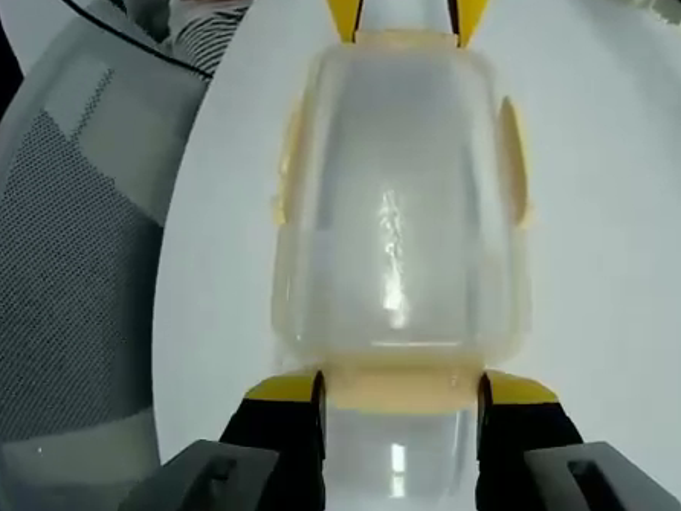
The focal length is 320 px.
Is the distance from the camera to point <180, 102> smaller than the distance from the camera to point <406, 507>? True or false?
False.

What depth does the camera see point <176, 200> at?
25.6 cm.

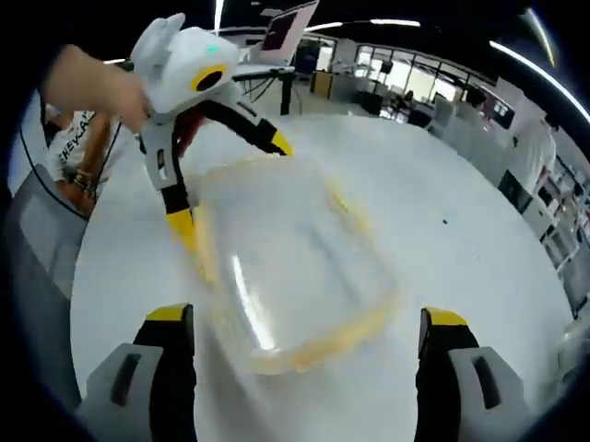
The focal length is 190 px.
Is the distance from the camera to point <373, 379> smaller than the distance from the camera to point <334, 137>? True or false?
True.

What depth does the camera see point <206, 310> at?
14.7 cm.

